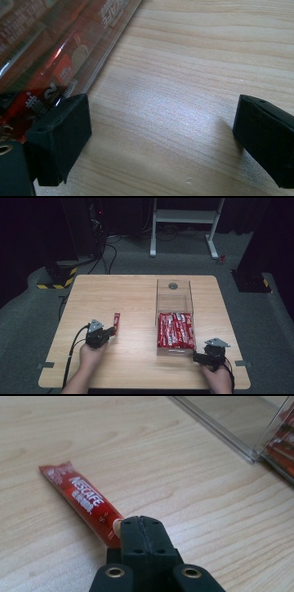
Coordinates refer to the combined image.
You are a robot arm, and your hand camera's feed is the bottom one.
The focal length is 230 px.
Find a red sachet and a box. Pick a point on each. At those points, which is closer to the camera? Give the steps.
Red sachet: pixel (84, 502), depth ≈ 14.0 cm
Box: pixel (262, 444), depth ≈ 21.4 cm
Depths: 14.0 < 21.4
Closer to the camera: red sachet
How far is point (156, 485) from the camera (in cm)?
19.0
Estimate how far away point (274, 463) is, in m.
0.220
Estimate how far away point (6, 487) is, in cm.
16.6
